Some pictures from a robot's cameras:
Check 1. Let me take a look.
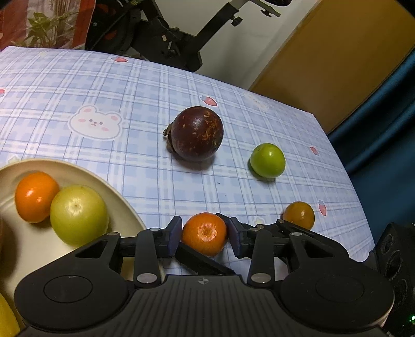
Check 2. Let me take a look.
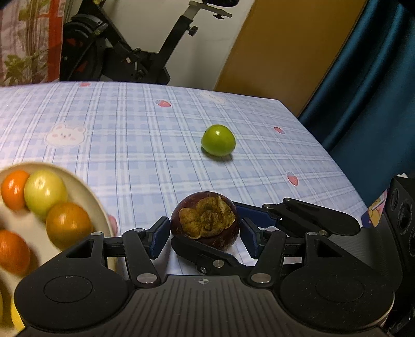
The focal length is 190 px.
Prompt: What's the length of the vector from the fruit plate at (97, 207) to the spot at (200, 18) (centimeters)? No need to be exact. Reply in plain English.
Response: The straight-line distance between the fruit plate at (97, 207) and the spot at (200, 18) is 118 centimeters.

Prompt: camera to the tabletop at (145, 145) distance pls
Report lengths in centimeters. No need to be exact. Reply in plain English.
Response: The distance from the camera to the tabletop at (145, 145) is 26 centimeters.

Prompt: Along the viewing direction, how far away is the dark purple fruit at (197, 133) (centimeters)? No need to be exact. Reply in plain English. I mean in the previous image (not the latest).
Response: The dark purple fruit at (197, 133) sits 18 centimeters from the camera.

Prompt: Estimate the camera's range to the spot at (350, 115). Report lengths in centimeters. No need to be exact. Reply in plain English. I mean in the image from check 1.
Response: Measured from the camera, the spot at (350, 115) is 50 centimeters away.

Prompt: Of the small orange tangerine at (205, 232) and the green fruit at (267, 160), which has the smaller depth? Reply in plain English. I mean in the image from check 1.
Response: In the comparison between the small orange tangerine at (205, 232) and the green fruit at (267, 160), the closer to the camera is the small orange tangerine.

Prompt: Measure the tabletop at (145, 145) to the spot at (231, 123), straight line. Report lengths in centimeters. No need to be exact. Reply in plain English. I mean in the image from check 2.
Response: Between the tabletop at (145, 145) and the spot at (231, 123), the distance is 19 centimeters.

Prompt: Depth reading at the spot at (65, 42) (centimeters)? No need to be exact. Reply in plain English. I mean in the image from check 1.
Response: Seen from the camera, the spot at (65, 42) lies at a depth of 57 centimeters.

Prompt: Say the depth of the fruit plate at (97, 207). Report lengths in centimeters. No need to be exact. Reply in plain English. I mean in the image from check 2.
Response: In camera coordinates, the fruit plate at (97, 207) has a depth of 15 centimeters.

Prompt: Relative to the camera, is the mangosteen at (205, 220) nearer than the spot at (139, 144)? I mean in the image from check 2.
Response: Yes

